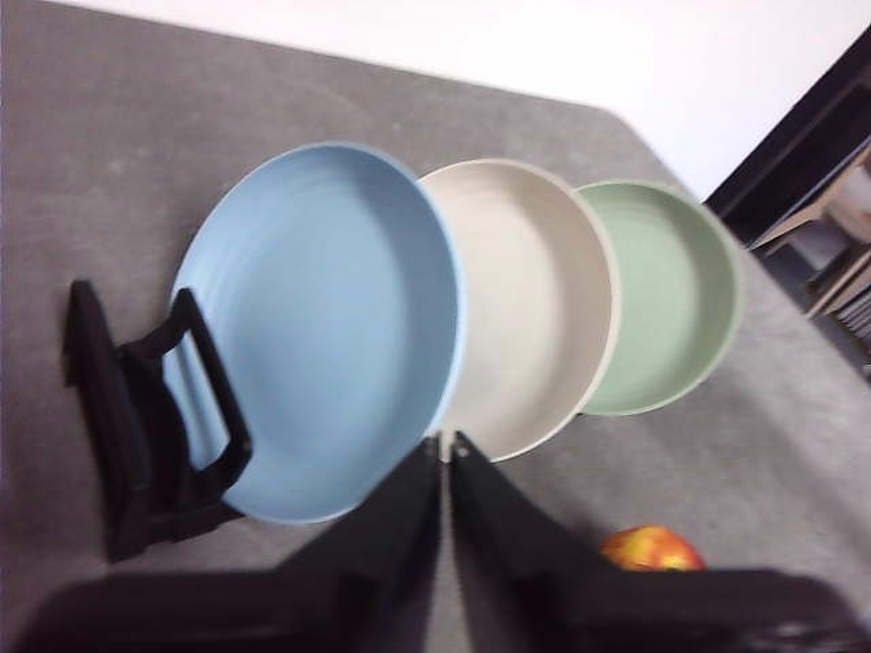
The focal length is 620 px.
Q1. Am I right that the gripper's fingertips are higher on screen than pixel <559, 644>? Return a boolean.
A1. true

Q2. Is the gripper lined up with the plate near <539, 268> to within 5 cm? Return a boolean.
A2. false

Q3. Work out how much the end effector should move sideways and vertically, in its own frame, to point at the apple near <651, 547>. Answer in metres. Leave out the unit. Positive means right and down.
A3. (0.136, 0.209)

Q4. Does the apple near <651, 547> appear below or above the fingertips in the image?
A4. below

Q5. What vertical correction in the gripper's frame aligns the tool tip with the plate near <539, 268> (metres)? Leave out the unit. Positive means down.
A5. 0.033

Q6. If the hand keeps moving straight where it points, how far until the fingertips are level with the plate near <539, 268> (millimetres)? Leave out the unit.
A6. 275

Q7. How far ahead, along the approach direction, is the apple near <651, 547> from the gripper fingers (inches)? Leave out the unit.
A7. 8.6

